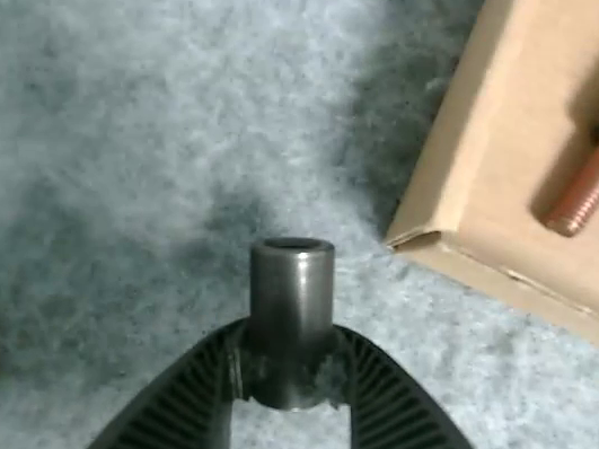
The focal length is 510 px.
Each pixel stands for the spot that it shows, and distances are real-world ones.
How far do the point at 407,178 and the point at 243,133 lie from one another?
0.153 feet

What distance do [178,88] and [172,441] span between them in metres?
0.091

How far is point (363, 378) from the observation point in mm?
102

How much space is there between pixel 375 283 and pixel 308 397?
42mm

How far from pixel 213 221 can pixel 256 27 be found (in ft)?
0.182

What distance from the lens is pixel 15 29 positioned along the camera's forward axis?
13.8 centimetres

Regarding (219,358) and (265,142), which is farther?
(265,142)

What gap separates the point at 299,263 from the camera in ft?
0.323

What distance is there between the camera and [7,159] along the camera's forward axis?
0.132m

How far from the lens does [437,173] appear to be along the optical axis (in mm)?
109

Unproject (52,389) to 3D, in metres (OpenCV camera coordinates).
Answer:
(-0.060, 0.040, 0.126)

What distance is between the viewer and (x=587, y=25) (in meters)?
0.150

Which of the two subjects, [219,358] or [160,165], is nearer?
[219,358]

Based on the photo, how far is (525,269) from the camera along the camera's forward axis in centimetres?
13.6

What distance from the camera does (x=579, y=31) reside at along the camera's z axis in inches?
5.88

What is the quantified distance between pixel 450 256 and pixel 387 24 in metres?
0.077

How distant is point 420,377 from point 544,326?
0.124 ft

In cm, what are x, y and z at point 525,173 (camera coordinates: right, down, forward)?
(6.3, -1.4, 14.1)

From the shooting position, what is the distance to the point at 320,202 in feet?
0.450

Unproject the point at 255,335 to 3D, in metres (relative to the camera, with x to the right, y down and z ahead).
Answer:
(-0.009, 0.023, 0.105)
